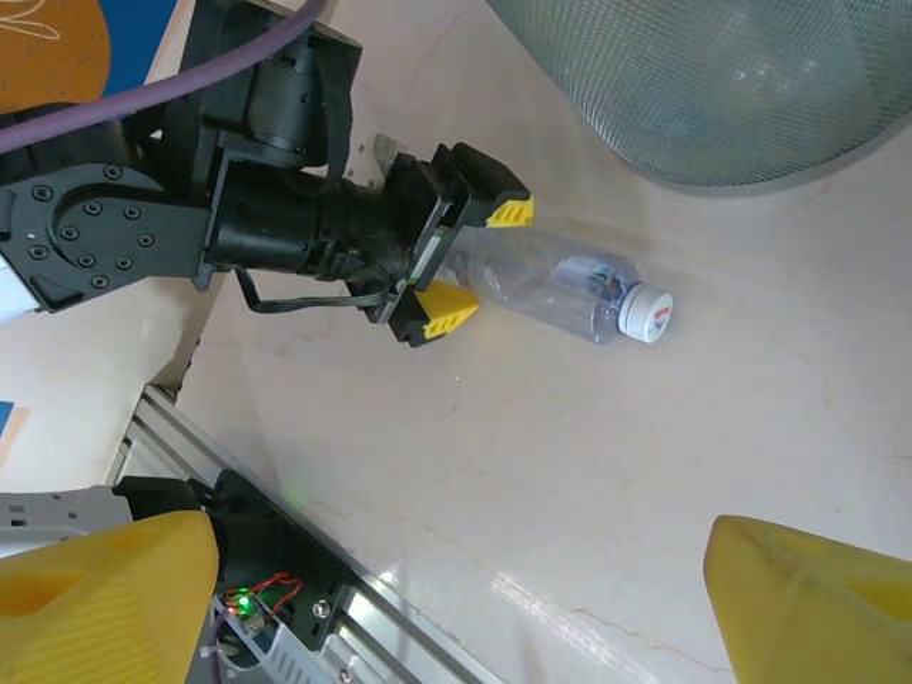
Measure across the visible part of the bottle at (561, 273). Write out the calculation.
Real span ≈ 5.9 cm
Endpoints: (543, 321), (574, 243)
Span in pixels = sqrt((574 - 543)^2 + (321 - 243)^2) = 84 px
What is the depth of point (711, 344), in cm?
33.0
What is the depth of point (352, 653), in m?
0.424
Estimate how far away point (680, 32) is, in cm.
21.3
